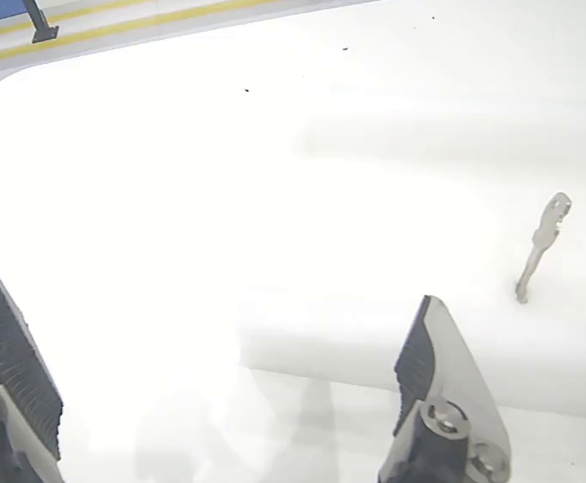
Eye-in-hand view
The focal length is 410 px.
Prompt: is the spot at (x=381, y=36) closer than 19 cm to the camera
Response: no

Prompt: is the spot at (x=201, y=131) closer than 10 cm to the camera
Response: no

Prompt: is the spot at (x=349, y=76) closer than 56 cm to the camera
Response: yes

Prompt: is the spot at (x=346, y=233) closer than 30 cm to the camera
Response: yes

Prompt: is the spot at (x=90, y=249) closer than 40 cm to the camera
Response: yes

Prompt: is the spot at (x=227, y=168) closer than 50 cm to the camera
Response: yes

